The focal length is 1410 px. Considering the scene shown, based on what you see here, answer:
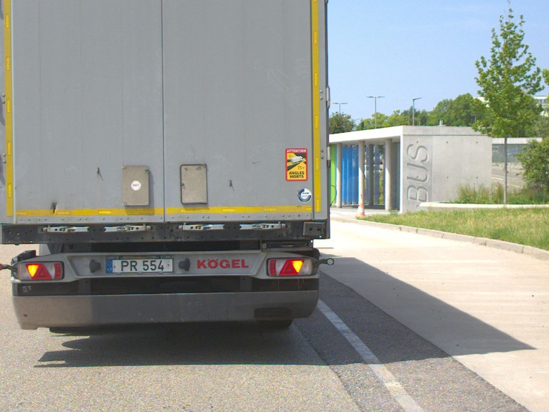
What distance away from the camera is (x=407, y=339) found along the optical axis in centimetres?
1279

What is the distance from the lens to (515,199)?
43.2m

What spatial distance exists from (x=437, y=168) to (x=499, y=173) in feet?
7.40

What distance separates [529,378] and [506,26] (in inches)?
1333

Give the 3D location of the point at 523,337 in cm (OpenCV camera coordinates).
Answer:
(232, 121, 1316)

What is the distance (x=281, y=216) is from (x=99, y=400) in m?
2.00

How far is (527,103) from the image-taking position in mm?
43010

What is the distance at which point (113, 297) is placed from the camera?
11.5 metres

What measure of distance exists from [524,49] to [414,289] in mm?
26566

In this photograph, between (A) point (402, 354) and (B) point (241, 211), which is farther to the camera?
(A) point (402, 354)

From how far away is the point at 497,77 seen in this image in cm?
4342

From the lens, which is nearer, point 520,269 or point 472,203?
point 520,269

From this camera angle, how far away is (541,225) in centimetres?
3004

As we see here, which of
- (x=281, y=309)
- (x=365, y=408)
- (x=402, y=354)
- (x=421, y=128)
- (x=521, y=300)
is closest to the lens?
(x=365, y=408)

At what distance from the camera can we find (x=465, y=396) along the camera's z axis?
9769mm

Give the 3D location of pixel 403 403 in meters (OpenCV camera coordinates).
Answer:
(0.86, 1.32, 9.48)

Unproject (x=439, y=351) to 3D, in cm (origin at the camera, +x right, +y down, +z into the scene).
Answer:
(142, 123, 1213)

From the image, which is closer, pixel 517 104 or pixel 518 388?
pixel 518 388

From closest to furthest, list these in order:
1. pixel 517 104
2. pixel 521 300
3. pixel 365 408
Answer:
pixel 365 408 < pixel 521 300 < pixel 517 104

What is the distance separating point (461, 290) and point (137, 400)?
9443 mm

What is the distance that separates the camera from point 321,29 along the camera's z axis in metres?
10.2

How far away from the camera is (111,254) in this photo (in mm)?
12821

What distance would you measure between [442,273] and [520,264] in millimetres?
2239
